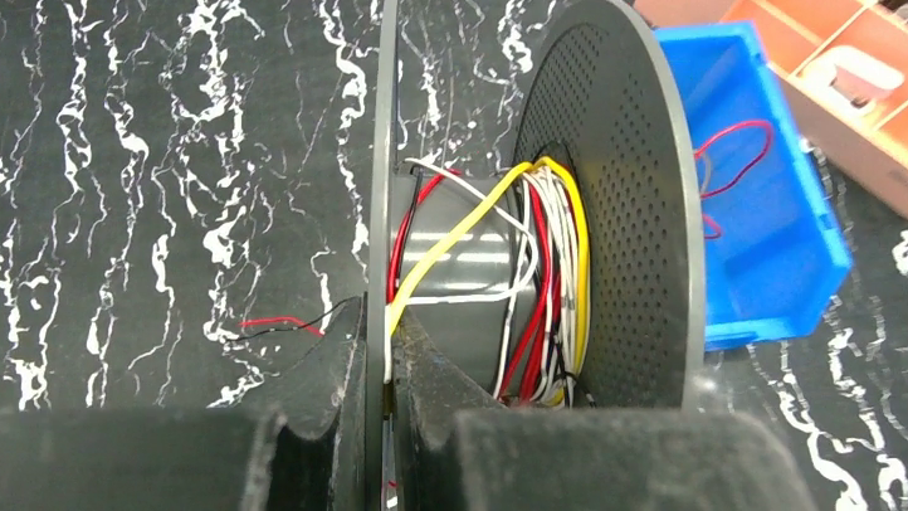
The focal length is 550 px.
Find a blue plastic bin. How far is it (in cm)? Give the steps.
Position in the image: (777, 259)
Opposite edges: (734, 24), (783, 337)
Span in pixels = sqrt((783 - 734)^2 + (337 - 24)^2) = 317 px
Real span: about 24.1 cm
Distance from the camera = focal length * real span / span in pixels = 550 * 24.1 / 317 = 41.8 cm
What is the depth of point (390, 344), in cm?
10.9
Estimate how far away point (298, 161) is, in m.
0.510
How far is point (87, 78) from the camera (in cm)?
54.6
